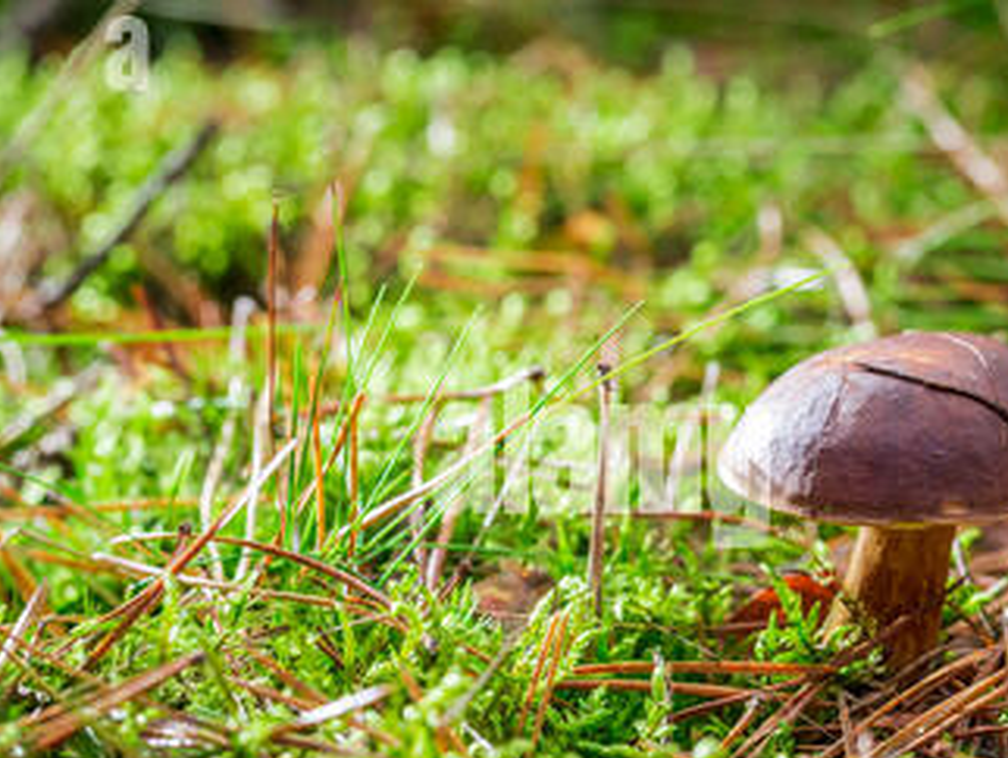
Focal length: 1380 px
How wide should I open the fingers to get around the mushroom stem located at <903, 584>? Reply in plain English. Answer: It's about 0.021m across.
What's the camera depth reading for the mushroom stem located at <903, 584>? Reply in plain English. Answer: Roughly 0.274m.
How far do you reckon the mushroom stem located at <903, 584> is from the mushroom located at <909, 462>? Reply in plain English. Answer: Best guess: 0.041m.
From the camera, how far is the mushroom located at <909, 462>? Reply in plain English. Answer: It's about 0.241m away.
